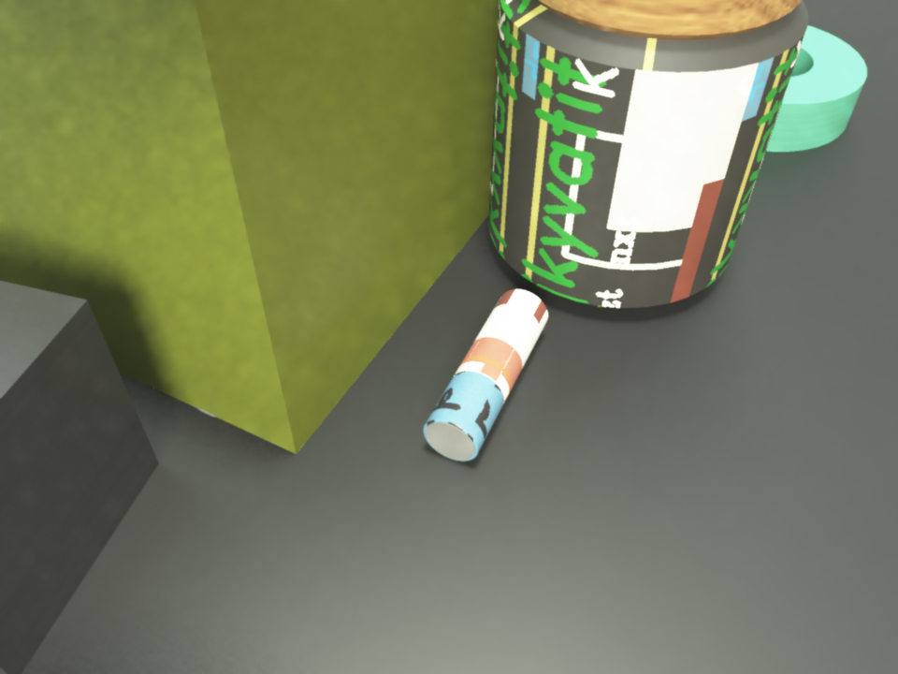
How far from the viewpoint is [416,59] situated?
0.183 metres

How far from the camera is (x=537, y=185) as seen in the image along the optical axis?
20.9cm

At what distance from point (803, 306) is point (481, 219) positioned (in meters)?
0.100

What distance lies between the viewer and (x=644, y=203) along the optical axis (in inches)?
7.83

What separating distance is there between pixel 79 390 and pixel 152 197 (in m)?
0.041

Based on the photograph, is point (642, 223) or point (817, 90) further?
point (817, 90)

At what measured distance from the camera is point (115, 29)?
12.9 cm

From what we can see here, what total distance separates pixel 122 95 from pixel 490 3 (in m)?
0.107

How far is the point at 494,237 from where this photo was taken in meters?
0.242

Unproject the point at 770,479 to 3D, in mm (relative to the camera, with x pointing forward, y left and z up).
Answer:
(192, -77, -34)

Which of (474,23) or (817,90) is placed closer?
(474,23)

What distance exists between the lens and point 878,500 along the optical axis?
18.8cm

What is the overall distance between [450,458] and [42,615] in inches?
3.66

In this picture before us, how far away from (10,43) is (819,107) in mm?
249

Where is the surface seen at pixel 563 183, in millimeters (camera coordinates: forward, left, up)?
(202, -29, 39)

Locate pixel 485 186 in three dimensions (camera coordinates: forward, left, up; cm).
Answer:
(25.2, -1.1, 4.7)

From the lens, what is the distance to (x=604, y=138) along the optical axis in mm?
188

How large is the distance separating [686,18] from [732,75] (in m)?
0.018

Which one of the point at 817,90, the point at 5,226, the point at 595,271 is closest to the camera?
the point at 5,226

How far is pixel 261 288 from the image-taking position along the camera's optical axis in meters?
0.158

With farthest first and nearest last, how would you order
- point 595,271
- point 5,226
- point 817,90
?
1. point 817,90
2. point 595,271
3. point 5,226

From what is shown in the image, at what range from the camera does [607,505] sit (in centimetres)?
18.7
